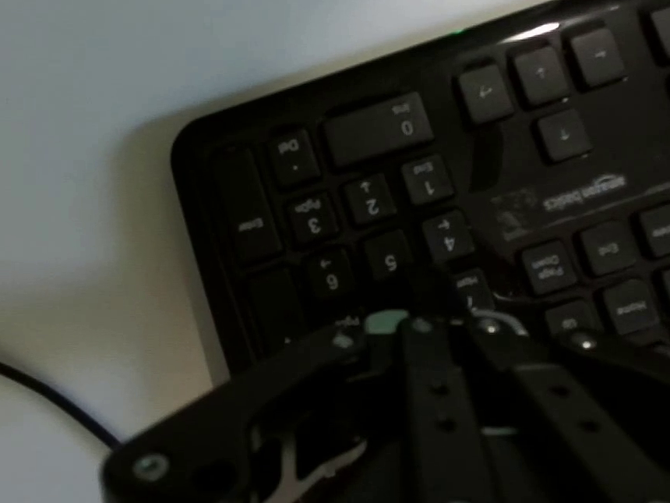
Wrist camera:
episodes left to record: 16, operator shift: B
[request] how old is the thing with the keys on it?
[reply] Can't tell from a photo.
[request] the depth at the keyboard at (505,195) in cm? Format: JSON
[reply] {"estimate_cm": 18.2}
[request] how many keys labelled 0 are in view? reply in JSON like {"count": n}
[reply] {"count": 1}
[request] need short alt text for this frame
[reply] Gripper over an upside-down black keyboard
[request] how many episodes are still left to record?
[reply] There are 16 episodes left to record.
